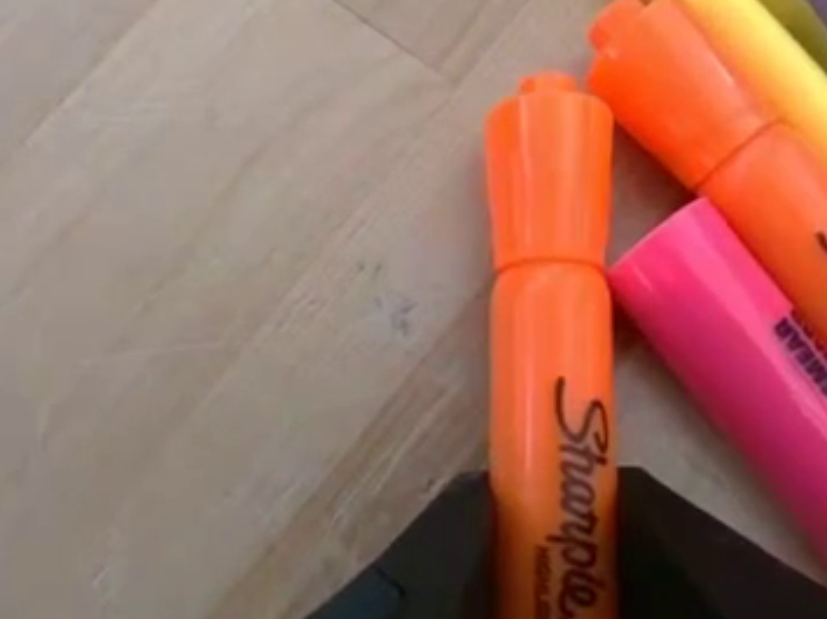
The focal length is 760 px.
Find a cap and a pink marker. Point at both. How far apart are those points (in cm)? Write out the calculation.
Cap: pixel (550, 124), depth ≈ 9.6 cm
Pink marker: pixel (774, 391), depth ≈ 9.8 cm
Gap across the image ≈ 4.4 cm
Depth gap = 9.8 − 9.6 = 0.2 cm
Distance = √(gap across the image² + depth gap²) = √(4.4² + 0.2²) = 4.4 cm
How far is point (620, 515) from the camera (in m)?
0.09
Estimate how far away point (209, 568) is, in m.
0.10
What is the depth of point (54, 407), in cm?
10.4
